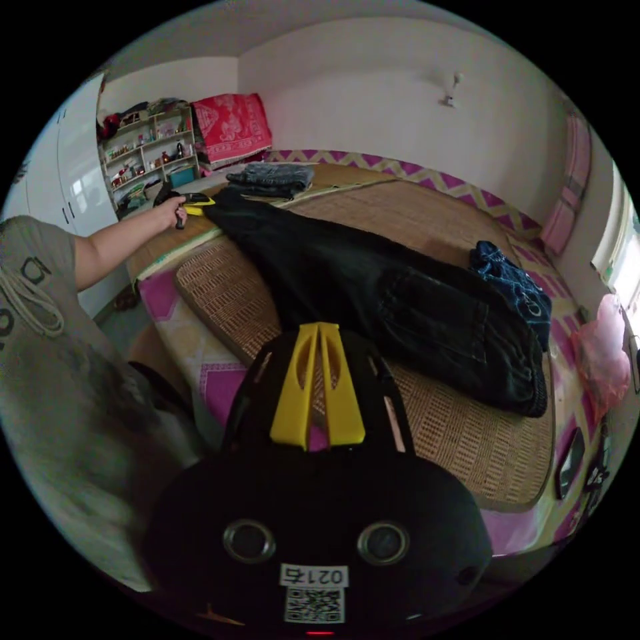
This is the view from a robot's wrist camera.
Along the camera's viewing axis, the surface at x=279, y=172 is 67 cm out.
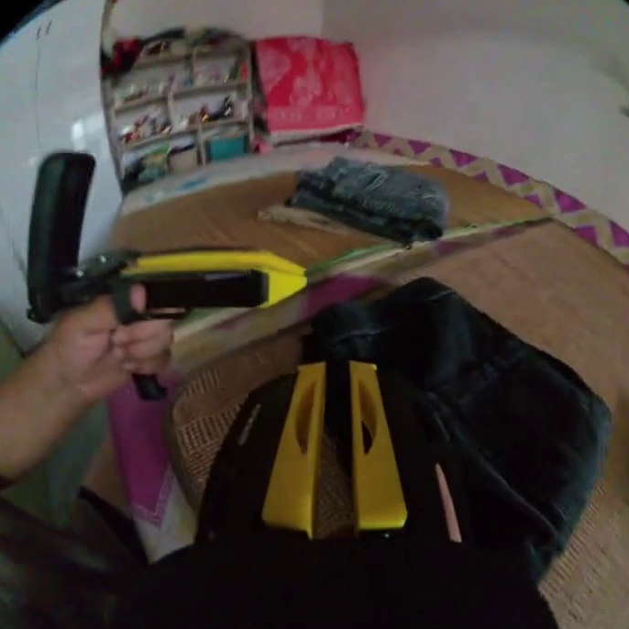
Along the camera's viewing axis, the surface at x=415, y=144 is 195 cm out.
